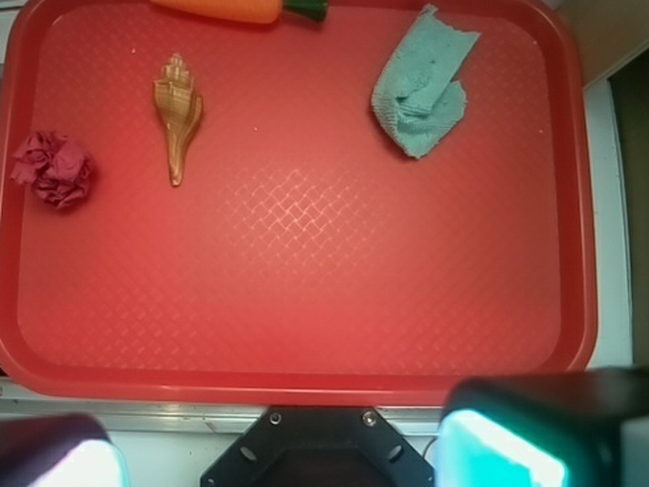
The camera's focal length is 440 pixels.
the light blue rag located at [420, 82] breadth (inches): 2.4
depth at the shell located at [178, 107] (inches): 10.8
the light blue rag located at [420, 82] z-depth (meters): 0.283
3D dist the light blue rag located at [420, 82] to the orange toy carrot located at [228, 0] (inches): 5.6
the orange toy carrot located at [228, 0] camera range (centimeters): 28.8
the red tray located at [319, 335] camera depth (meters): 0.290
